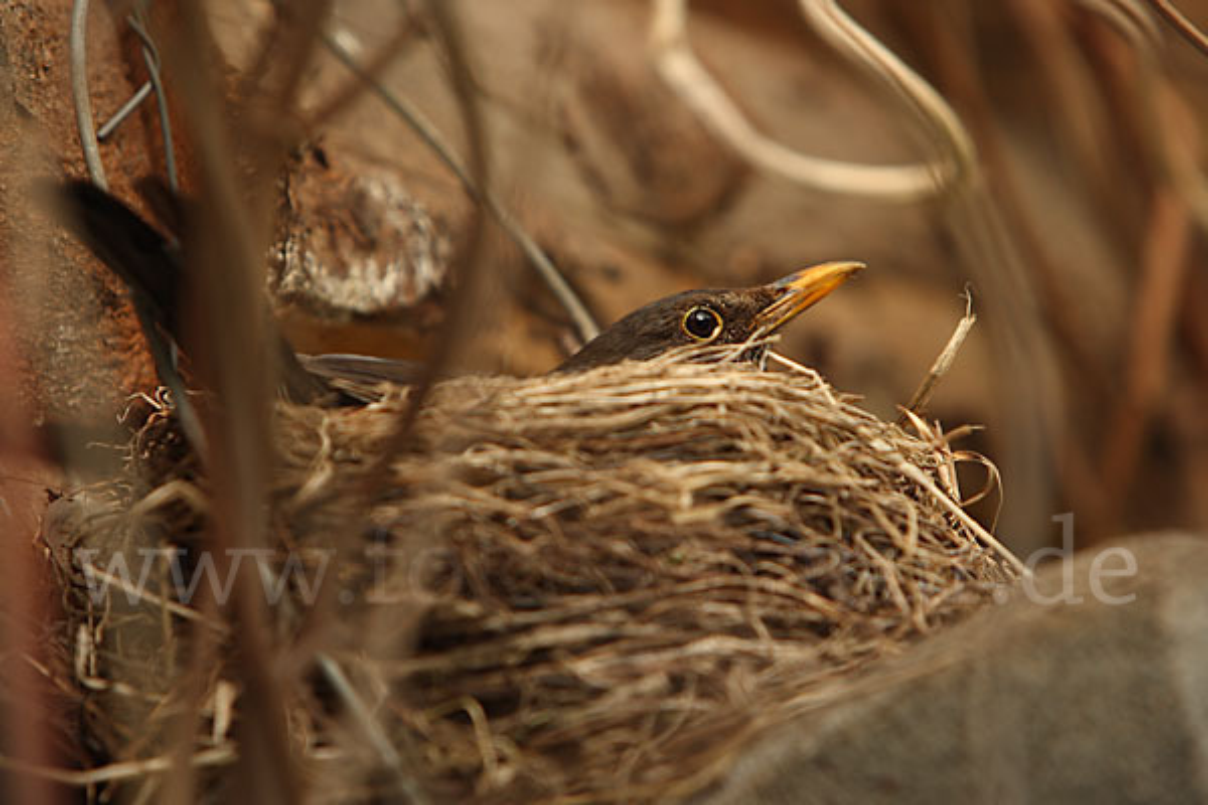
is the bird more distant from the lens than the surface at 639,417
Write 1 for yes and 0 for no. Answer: 1
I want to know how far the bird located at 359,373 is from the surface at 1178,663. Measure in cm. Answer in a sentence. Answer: The distance is about 22.1 cm.
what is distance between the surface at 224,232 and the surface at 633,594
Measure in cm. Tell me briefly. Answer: Approximately 11.8 cm.
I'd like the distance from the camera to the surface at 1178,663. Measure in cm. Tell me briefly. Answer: 35.3 cm or so.
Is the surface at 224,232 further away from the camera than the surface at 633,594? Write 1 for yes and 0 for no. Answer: 0
